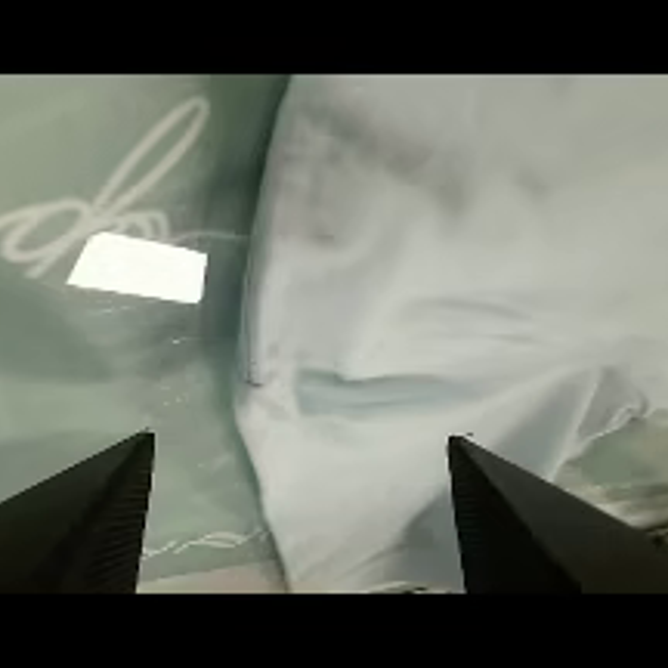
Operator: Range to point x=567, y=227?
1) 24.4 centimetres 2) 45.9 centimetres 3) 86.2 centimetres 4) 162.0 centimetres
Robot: 1
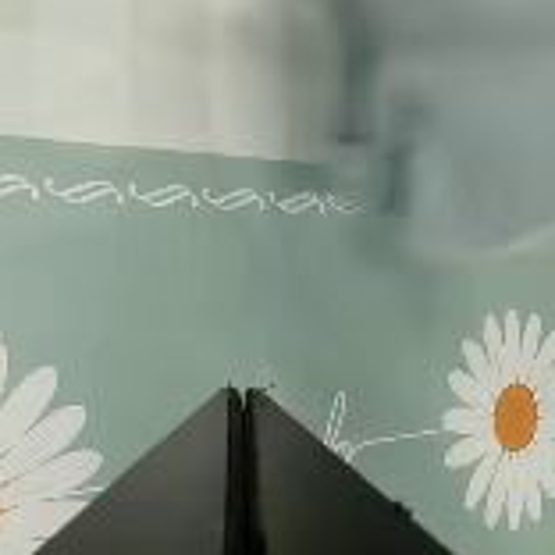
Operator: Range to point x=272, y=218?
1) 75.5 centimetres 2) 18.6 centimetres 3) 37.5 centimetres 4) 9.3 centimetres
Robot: 3
